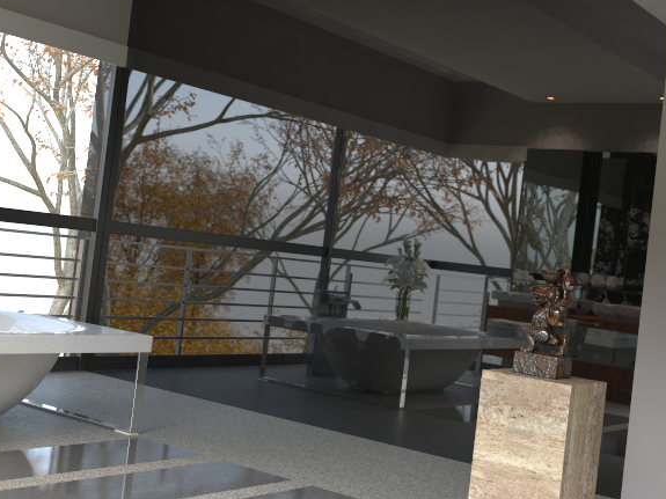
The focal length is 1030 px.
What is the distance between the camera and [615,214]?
16.6 feet

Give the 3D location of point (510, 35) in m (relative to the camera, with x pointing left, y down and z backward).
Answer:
(-0.96, -1.16, -5.49)

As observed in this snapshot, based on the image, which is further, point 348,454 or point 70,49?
point 70,49

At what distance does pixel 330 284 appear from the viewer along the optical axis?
611 centimetres

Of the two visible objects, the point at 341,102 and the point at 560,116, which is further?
the point at 341,102

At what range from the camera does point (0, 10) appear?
21.5ft

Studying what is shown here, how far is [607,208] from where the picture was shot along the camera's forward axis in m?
5.08

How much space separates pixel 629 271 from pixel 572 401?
1.89 meters

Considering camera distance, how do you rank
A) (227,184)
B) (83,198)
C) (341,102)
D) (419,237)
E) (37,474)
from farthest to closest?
(83,198) > (227,184) > (341,102) > (419,237) > (37,474)

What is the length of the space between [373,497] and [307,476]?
0.40 metres

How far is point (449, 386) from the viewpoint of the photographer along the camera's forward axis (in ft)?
18.3

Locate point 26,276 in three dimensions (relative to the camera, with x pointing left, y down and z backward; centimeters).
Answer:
(310, 27, -1056)

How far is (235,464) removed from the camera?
4.82m

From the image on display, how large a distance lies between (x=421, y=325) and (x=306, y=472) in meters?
1.25

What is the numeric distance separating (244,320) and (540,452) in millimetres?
3446

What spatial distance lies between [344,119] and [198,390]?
2.01m

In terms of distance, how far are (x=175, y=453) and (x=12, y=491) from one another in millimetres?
1099

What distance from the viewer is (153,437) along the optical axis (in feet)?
17.3

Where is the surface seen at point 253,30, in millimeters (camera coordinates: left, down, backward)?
(516, -1417, -6651)

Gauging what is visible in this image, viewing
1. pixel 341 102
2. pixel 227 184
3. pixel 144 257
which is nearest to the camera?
pixel 341 102

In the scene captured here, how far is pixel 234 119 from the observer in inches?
264

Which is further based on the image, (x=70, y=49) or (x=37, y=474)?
(x=70, y=49)

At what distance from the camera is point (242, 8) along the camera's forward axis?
6726 mm
